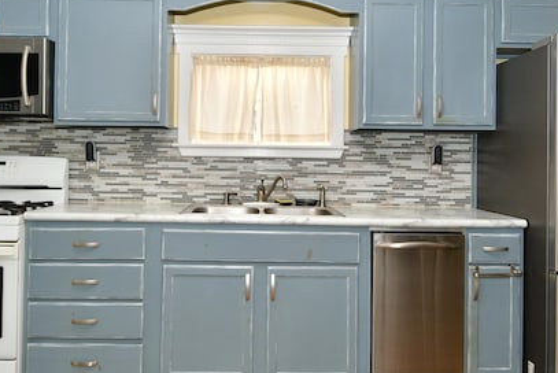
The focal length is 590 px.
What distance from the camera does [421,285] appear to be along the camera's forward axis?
9.20 feet

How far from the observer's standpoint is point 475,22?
3110 mm

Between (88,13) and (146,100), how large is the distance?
21.9 inches

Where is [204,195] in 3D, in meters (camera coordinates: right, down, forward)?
(-0.44, 0.05, 3.45)

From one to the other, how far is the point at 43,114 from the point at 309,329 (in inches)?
68.3

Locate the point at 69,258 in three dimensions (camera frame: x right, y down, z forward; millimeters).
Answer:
(-997, 341, 2785)

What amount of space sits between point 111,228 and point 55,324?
0.52m

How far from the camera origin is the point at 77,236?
278cm

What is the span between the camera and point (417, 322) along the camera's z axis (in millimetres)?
2815

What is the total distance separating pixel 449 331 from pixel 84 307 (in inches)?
68.2

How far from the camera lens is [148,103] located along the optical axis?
10.2 feet

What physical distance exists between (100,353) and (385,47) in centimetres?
211

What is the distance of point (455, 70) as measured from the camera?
123 inches

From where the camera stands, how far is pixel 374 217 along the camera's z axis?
2851 mm

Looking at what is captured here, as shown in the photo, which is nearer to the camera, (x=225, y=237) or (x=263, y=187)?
(x=225, y=237)

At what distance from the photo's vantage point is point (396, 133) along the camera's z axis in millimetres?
3476

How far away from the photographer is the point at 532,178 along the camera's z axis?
8.98 feet

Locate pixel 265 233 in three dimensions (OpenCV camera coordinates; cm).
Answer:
(-7, 22, 279)

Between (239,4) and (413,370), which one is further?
(239,4)

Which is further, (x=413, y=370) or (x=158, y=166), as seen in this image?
(x=158, y=166)

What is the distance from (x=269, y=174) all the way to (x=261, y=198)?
16 centimetres
